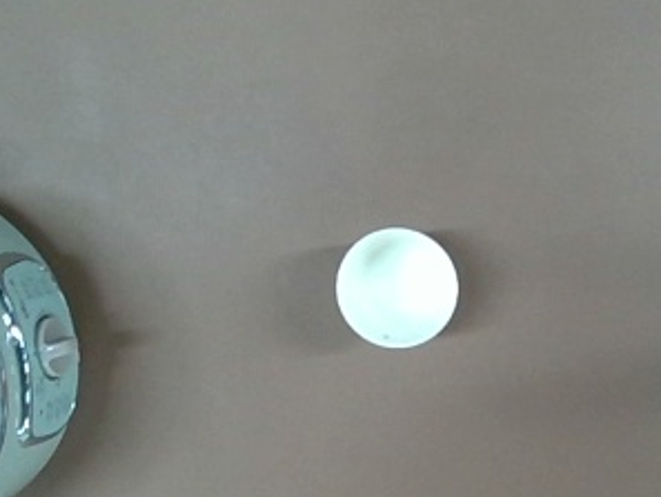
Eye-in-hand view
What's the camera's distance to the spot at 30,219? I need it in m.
Its depth is about 0.652 meters.

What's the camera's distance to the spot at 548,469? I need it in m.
Its depth is about 0.634 meters.

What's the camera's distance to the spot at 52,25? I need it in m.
Its depth is about 0.643 meters.

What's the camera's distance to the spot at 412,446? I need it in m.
Its depth is about 0.641 meters.

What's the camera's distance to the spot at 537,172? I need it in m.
Its depth is about 0.625 meters.

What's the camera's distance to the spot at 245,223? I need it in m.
Its depth is about 0.641 meters.

